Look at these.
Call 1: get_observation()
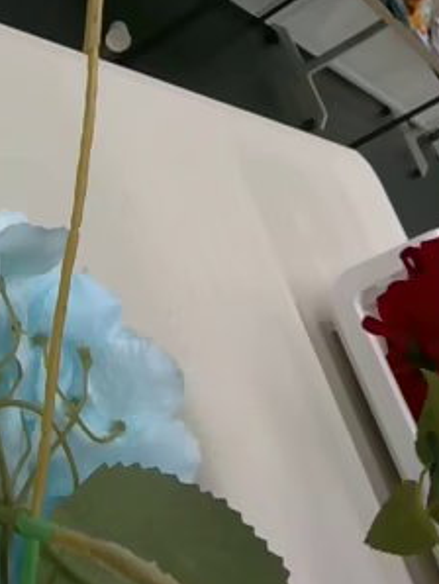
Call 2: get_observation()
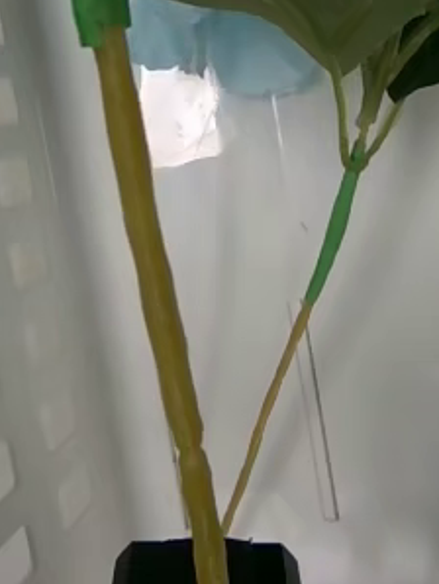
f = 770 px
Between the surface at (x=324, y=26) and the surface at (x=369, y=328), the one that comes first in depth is the surface at (x=324, y=26).
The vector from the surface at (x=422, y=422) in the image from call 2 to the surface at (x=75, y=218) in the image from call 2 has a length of 12.9 centimetres.
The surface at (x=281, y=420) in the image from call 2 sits 25.9 centimetres from the camera.
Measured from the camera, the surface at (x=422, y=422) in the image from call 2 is 24.9 centimetres away.
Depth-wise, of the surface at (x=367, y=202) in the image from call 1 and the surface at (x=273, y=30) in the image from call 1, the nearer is the surface at (x=367, y=202) in the image from call 1.
